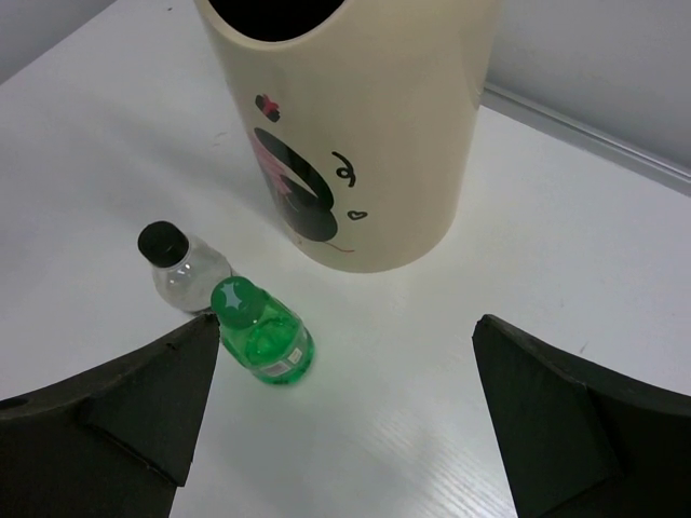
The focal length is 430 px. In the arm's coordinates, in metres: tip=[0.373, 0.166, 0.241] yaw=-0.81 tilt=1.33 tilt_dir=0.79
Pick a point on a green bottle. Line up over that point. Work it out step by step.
Green bottle: pixel (265, 335)
Spot straight below the gripper: (374, 420)
Gap right in the picture ≈ -0.067 m
Gap up in the picture ≈ 0.041 m
Picture right, in the arm's axes = (cos(yaw), sin(yaw)) = (cos(-0.81), sin(-0.81)) = (0.689, -0.724)
Picture up, in the arm's axes = (-sin(yaw), cos(yaw)) = (0.724, 0.689)
Move = gap right × picture right + gap up × picture up = -0.067 × (0.689, -0.724) + 0.041 × (0.724, 0.689) = (-0.016, 0.077) m
New position = tip + move = (0.373, 0.166) + (-0.016, 0.077) = (0.357, 0.243) m
Length of the move = √((-0.016)² + 0.077²) = 0.079 m
Lined up before the move (within 0.02 m)? 0.079 ≥ 0.02, so no
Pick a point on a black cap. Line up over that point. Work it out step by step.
Black cap: pixel (164, 245)
Spot straight below the gripper: (374, 420)
Gap right in the picture ≈ -0.135 m
Gap up in the picture ≈ 0.096 m
Picture right, in the arm's axes = (cos(yaw), sin(yaw)) = (cos(-0.81), sin(-0.81)) = (0.689, -0.724)
Picture up, in the arm's axes = (-sin(yaw), cos(yaw)) = (0.724, 0.689)
Move = gap right × picture right + gap up × picture up = -0.135 × (0.689, -0.724) + 0.096 × (0.724, 0.689) = (-0.024, 0.164) m
New position = tip + move = (0.373, 0.166) + (-0.024, 0.164) = (0.349, 0.330) m
Length of the move = √((-0.024)² + 0.164²) = 0.166 m
Lined up before the move (within 0.02 m)? 0.166 ≥ 0.02, so no
